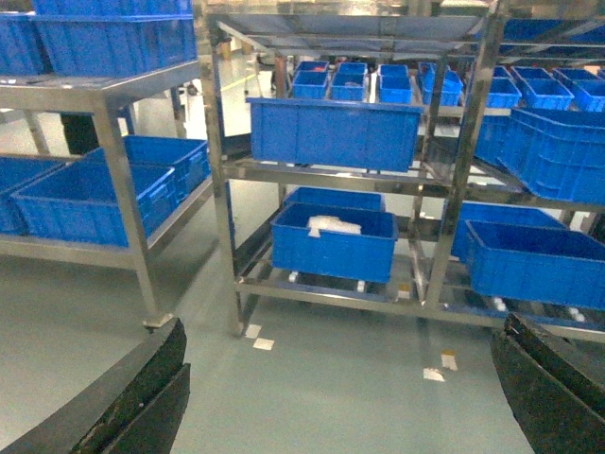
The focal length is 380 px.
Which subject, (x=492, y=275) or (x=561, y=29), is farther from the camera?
(x=492, y=275)

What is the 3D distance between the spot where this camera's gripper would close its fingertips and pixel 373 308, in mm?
1172

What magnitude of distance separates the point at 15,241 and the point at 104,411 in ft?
5.12

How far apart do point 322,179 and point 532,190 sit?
51.2 centimetres

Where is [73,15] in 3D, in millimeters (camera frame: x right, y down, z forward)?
(-716, -668, 1145)

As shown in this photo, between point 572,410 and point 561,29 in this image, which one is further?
point 561,29

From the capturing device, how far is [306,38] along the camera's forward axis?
46.41 inches

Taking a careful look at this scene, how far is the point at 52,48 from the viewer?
3.994 ft

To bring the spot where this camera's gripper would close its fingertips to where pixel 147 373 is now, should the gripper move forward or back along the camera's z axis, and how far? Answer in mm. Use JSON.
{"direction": "back", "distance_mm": 21}

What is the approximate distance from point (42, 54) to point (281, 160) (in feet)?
2.95

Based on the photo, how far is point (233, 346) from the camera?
140.8cm

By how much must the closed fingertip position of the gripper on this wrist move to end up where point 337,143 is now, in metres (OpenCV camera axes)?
(0.065, -0.279, 0.945)

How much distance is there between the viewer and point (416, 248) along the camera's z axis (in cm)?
171.1

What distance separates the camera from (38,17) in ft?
3.81

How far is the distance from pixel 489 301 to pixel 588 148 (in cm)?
63.5

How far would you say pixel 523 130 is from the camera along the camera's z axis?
3.350 ft

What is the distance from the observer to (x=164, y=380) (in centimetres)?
8.6

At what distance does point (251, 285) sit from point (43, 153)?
1.63 meters

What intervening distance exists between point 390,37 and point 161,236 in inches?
37.99

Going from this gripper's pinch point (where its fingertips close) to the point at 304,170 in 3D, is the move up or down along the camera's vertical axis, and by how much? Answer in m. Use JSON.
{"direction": "up", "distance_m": 0.206}

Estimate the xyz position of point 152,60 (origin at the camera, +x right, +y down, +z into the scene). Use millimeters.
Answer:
(-524, -586, 1257)

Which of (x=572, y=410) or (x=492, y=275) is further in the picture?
(x=492, y=275)

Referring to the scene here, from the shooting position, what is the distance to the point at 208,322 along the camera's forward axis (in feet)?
4.96

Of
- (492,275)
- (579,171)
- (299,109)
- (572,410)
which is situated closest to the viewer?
(572,410)

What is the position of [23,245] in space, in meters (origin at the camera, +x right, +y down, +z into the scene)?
(-0.975, 0.029, 1.287)

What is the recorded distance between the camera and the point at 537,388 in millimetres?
87

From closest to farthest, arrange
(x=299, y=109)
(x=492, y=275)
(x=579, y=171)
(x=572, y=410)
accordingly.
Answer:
(x=572, y=410)
(x=579, y=171)
(x=299, y=109)
(x=492, y=275)
